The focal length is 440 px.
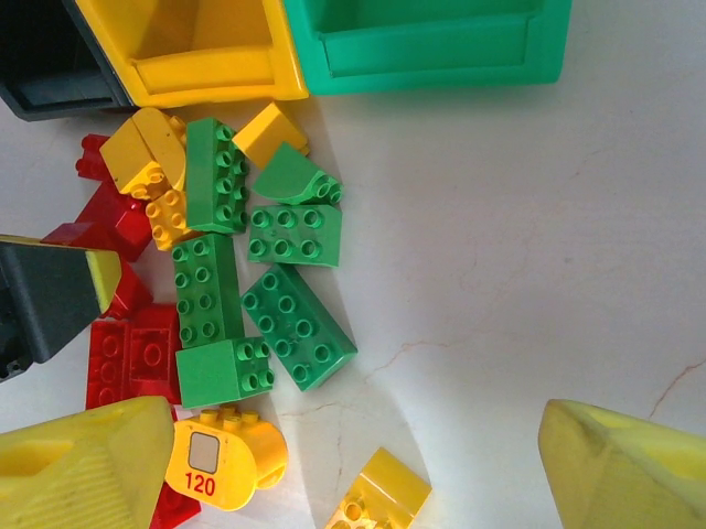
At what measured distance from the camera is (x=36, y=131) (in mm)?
354

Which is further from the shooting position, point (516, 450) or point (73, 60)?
point (73, 60)

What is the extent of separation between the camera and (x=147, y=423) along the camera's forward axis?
0.084 meters

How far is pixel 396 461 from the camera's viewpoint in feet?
0.714

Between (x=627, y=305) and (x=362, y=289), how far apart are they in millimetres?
125

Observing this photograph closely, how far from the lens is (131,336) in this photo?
0.864 ft

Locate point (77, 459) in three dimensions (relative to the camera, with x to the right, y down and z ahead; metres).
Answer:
(-0.042, 0.030, 0.065)

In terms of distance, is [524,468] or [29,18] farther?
[29,18]

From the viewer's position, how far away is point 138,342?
26.2cm

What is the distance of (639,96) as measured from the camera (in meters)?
0.197

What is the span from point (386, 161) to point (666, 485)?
0.201 meters

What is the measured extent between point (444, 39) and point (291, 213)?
0.110 m

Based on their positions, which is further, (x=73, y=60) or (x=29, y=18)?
(x=73, y=60)

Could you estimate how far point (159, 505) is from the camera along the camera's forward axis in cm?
23.8

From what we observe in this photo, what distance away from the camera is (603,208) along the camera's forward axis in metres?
0.197

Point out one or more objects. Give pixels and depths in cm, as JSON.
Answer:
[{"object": "black bin", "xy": [43, 94], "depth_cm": 29.9}, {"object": "green bin", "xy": [430, 69], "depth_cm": 19.8}, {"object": "yellow bin", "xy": [210, 79], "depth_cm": 24.2}]

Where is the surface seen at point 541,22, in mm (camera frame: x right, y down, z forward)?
(76, -96, 171)
